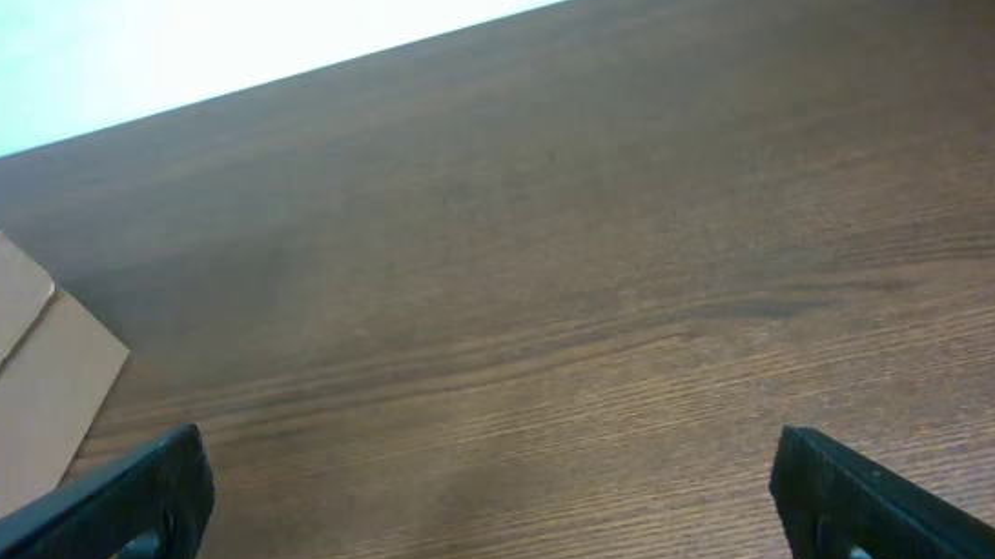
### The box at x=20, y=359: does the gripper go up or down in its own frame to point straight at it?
Down

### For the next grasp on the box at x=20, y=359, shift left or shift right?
Left

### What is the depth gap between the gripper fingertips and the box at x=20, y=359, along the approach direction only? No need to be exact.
16 cm

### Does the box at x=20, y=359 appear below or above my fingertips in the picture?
Above

